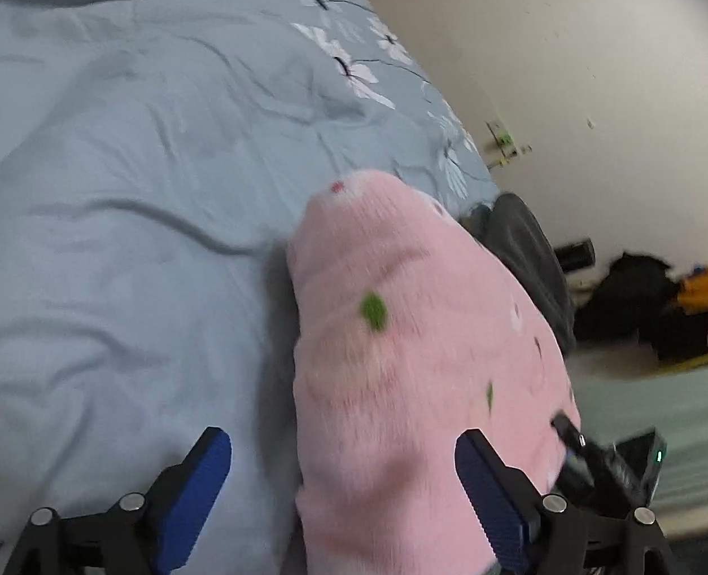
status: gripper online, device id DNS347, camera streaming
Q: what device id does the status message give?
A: the device id is DNS347.
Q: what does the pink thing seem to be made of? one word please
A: fleece
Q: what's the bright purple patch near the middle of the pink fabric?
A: it's green, not purple
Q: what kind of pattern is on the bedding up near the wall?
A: it has pale flowers with thin dark stems.
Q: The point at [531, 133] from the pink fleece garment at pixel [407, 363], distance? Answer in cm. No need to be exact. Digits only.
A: 184
